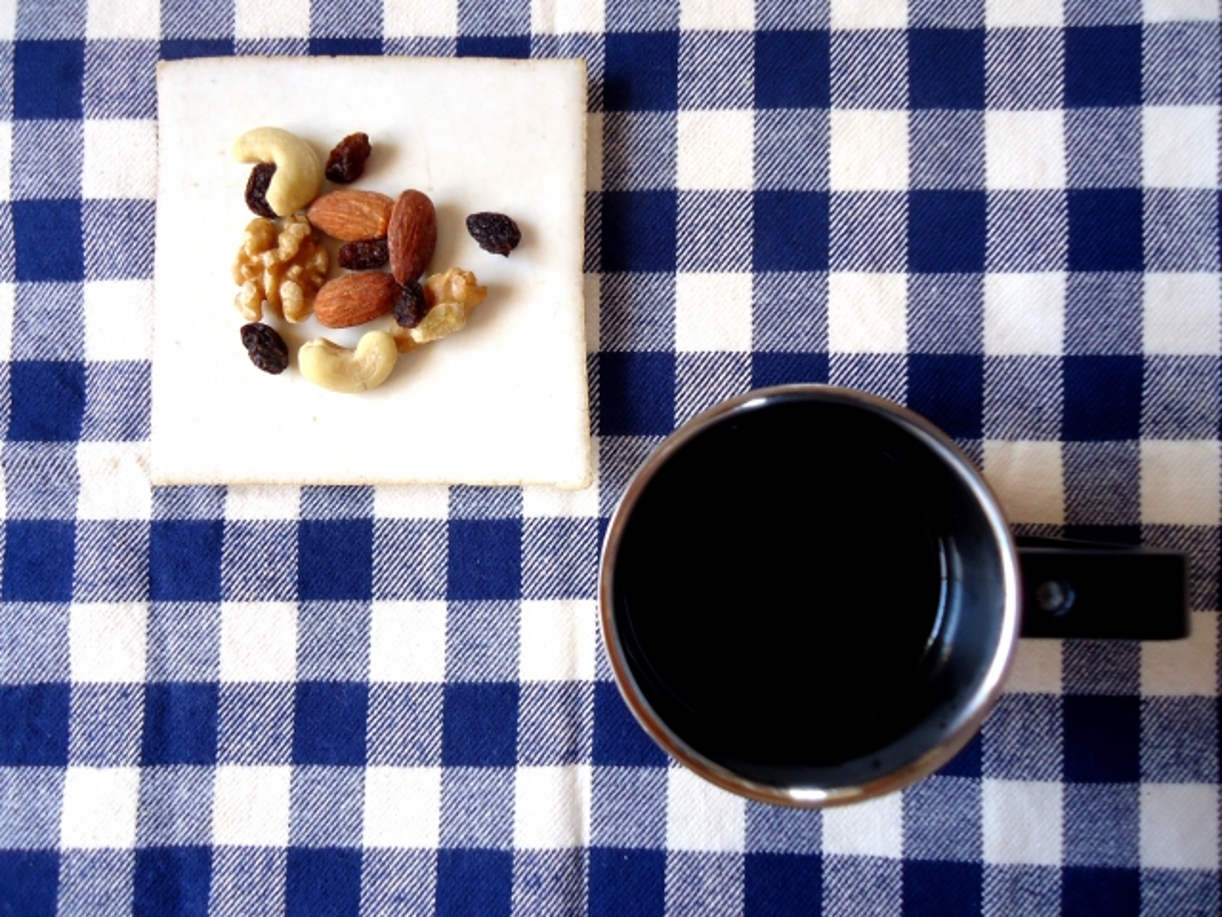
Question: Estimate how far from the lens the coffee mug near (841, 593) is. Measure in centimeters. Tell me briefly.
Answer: The estimated depth of the coffee mug near (841, 593) from the camera is 28.8 cm.

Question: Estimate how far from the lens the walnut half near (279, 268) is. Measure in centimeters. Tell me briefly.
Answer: The estimated depth of the walnut half near (279, 268) from the camera is 31.9 cm.

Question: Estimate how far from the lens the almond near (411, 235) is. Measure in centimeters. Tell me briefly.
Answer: The estimated depth of the almond near (411, 235) from the camera is 31.6 cm.

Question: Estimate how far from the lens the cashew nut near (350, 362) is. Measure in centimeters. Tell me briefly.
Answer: The estimated depth of the cashew nut near (350, 362) from the camera is 31.6 cm.

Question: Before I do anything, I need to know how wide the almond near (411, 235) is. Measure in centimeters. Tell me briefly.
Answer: Measured across, the almond near (411, 235) comes to 1.2 cm.

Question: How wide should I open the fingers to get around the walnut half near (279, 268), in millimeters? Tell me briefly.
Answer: A grasp on the walnut half near (279, 268) requires a jaw opening of about 21 mm.

